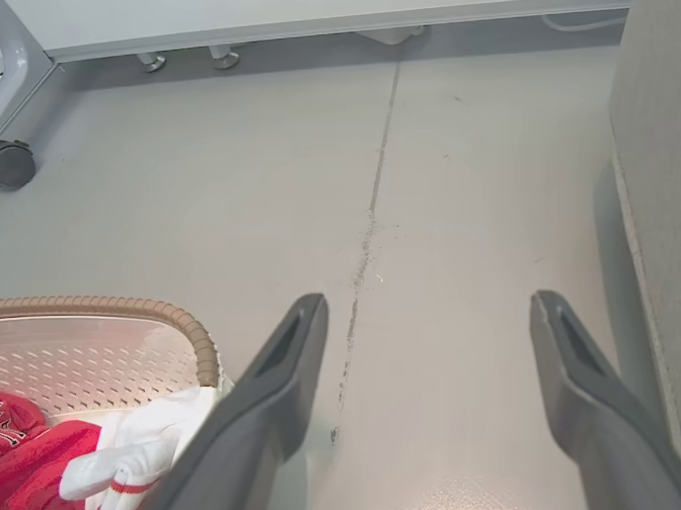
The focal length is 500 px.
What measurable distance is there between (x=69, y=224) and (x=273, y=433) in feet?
2.048

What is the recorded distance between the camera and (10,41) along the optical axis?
2.255 feet

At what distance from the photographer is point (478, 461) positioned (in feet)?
1.183

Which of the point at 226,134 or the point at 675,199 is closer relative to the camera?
the point at 675,199

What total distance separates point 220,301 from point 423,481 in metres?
0.253

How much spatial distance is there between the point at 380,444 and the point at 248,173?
1.139 feet

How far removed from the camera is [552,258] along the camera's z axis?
1.439ft

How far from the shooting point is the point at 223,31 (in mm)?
657

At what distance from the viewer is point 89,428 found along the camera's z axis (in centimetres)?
42.2

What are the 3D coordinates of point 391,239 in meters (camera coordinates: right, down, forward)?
(0.049, -0.015, 0.496)

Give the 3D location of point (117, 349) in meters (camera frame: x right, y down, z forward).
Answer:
(-0.154, 0.065, 0.379)

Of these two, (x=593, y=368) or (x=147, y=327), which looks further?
(x=147, y=327)

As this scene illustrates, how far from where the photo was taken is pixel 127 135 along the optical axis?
0.702 m

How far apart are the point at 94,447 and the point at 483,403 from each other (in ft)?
0.956

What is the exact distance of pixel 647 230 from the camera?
27.7 cm

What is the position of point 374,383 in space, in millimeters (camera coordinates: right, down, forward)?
(27, 104, 416)

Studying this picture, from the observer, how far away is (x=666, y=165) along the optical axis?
0.802 feet

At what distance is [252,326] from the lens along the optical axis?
1.571ft

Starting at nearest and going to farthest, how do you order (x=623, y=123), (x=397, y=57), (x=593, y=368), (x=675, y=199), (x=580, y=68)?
(x=593, y=368)
(x=675, y=199)
(x=623, y=123)
(x=580, y=68)
(x=397, y=57)

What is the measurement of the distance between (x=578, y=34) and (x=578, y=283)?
1.289ft

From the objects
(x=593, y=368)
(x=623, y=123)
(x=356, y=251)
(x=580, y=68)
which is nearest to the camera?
(x=593, y=368)

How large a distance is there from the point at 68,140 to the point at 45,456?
0.470 metres

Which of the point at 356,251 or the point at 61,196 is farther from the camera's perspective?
the point at 61,196
